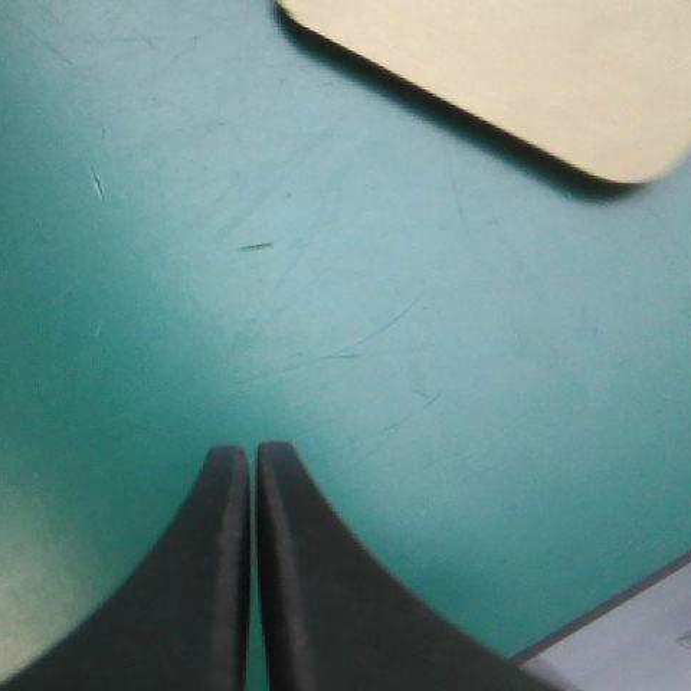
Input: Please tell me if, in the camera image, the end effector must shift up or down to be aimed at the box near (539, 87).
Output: up
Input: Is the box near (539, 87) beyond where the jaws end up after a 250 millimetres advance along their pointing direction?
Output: no
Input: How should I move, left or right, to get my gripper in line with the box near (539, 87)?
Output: right
